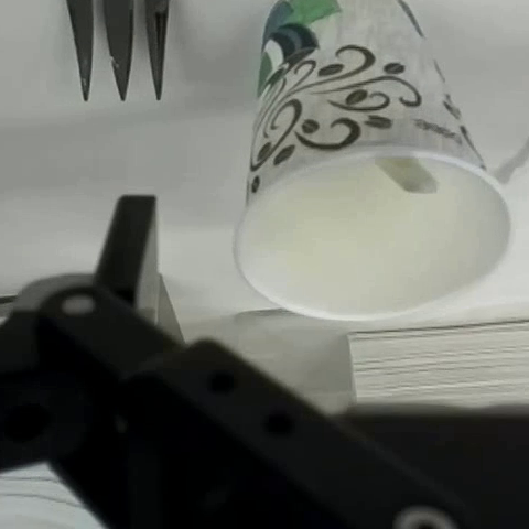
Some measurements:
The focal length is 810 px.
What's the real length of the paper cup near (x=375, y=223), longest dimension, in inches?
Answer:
4.8in.
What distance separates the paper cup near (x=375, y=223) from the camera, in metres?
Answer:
0.269m.
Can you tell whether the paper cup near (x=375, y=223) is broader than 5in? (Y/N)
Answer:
N.
